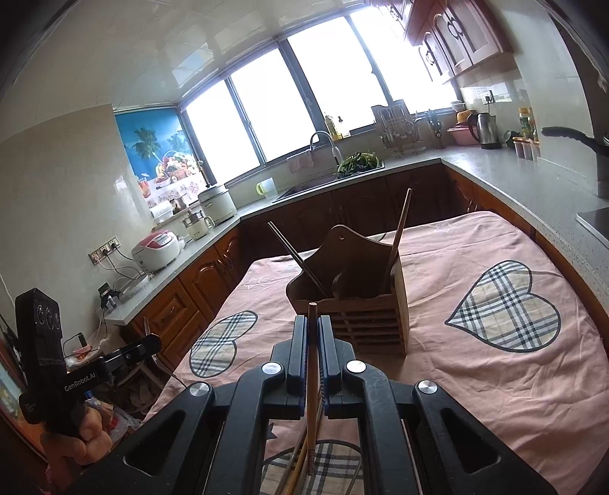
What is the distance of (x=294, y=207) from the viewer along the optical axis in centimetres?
152.6

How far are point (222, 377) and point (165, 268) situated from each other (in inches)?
44.76

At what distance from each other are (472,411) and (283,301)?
1.482 feet

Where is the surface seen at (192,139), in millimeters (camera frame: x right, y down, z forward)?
(-1321, -1376, 2156)

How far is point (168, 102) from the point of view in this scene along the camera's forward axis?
1.802m

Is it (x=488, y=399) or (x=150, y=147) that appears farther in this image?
(x=150, y=147)

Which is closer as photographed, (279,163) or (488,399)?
(488,399)

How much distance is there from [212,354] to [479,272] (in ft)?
1.882

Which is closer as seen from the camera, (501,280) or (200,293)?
(501,280)

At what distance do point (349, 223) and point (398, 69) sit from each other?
1.502 meters

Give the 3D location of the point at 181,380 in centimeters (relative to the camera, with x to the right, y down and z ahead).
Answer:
(-27.0, 25.2, 39.3)

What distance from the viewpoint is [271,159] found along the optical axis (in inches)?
85.10

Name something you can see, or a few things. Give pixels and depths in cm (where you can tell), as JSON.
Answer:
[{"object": "wooden chopstick", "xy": [312, 380]}, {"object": "holder", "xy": [365, 316], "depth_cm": 28.7}]

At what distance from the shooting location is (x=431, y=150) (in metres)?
1.367

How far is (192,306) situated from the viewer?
117.9cm

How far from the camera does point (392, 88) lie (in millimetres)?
1515

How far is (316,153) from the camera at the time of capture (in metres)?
1.800

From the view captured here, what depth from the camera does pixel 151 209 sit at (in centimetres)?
154.4
